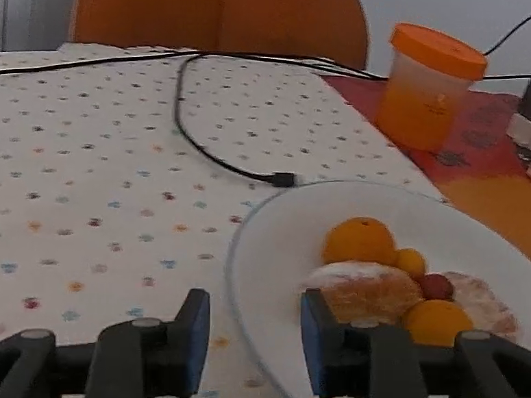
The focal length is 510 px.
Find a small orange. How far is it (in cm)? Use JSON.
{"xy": [364, 240], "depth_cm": 28.1}
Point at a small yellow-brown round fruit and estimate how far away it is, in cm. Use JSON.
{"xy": [414, 255], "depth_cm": 29.7}
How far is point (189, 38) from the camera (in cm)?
75.3
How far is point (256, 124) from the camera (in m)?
0.460
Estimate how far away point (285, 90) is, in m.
0.540
